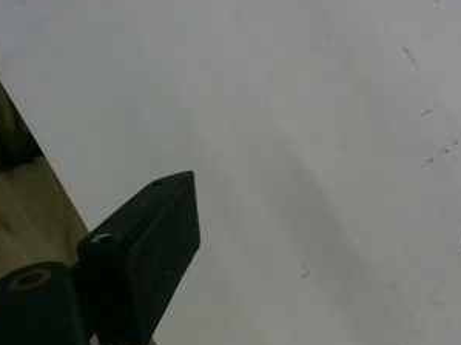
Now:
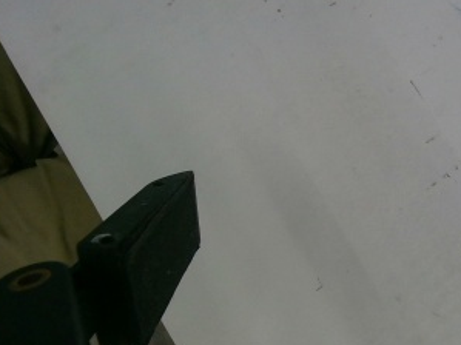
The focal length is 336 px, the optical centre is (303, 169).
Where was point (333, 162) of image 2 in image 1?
[320, 138]
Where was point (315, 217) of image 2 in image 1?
[300, 199]
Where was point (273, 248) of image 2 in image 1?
[256, 232]
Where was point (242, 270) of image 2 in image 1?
[223, 256]
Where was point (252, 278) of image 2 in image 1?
[233, 264]
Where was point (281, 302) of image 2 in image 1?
[265, 290]
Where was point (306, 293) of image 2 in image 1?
[291, 280]
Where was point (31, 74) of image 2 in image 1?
out of view
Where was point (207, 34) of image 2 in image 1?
[182, 3]
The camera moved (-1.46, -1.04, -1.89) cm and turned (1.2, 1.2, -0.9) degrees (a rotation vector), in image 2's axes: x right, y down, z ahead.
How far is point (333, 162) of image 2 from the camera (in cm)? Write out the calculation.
Match in image 1: (320, 138)
Lens distortion: small
With the camera's turn undone = (320, 138) rotated by (-1.2, -1.2, 0.9) degrees = (313, 145)
Parallax in x = 313 - 333 = -20 px
Pixels from centre = 313 - 303 = 10 px
Depth = (focal length · move right - pixels from centre · move ahead) / parallax = (336 · (-1.46) - 10 · (-1.89)) / (-20) = (-490.56 - (-18.9)) / (-20) = -471.66 / (-20) = 23.6 cm
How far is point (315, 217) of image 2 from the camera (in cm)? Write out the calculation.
Match in image 1: (300, 199)
Lens distortion: small
With the camera's turn undone = (300, 199) rotated by (-1.2, -1.2, 0.9) degrees = (292, 206)
Parallax in x = 292 - 315 = -23 px
Pixels from centre = 292 - 303 = -11 px
Depth = (focal length · move right - pixels from centre · move ahead) / parallax = (336 · (-1.46) - (-11) · (-1.89)) / (-23) = (-490.56 - 20.79) / (-23) = -511.35 / (-23) = 22.2 cm
